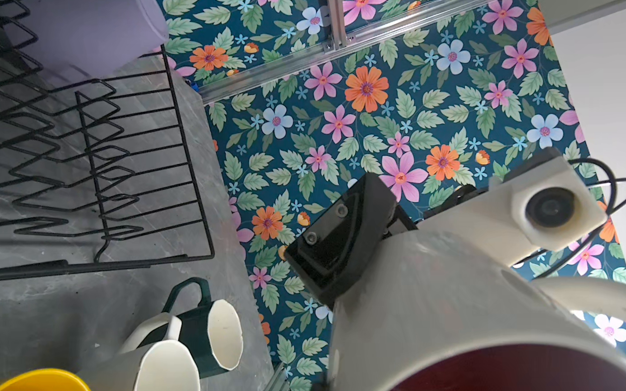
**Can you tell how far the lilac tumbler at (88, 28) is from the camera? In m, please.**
about 0.339m

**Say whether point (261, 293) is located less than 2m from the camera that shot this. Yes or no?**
yes

